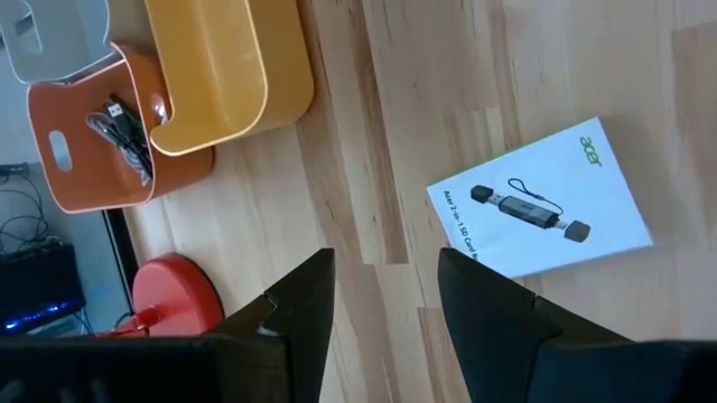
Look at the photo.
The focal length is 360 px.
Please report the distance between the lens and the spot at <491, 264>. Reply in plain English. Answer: The spot at <491, 264> has a depth from the camera of 26.4 centimetres.
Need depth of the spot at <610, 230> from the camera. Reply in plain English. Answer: Seen from the camera, the spot at <610, 230> lies at a depth of 22.4 centimetres.
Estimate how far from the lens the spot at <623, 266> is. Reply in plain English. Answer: The range from the camera to the spot at <623, 266> is 23.8 centimetres.
